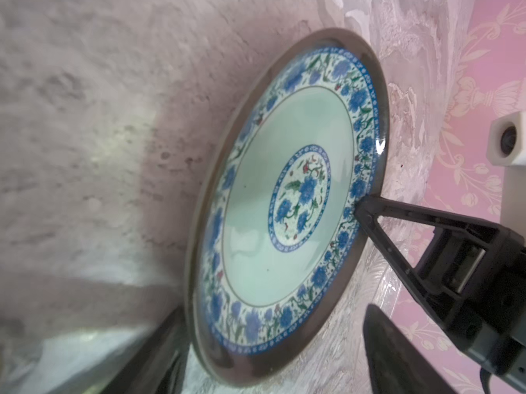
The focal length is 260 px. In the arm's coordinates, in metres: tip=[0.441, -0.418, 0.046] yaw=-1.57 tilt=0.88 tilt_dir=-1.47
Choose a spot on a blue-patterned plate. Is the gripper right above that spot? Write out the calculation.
Blue-patterned plate: at (276, 245)
Spot straight below the gripper: (231, 287)
Gap right in the picture ≈ 0.030 m
Gap up in the picture ≈ 0.001 m
Picture right, in the arm's axes = (cos(yaw), sin(yaw)) = (cos(-1.57), sin(-1.57)) = (0.001, -1.000)
Picture up, in the arm's axes = (-sin(yaw), cos(yaw)) = (1.000, 0.001)
Move = gap right × picture right + gap up × picture up = 0.030 × (0.001, -1.000) + 0.001 × (1.000, 0.001) = (0.001, -0.030) m
Goal = tip + move = (0.441, -0.418) + (0.001, -0.030) = (0.442, -0.448) m
Length of the move = √(0.001² + (-0.030)²) = 0.030 m
Lined up (within 0.02 m)? 0.030 ≥ 0.02, so no
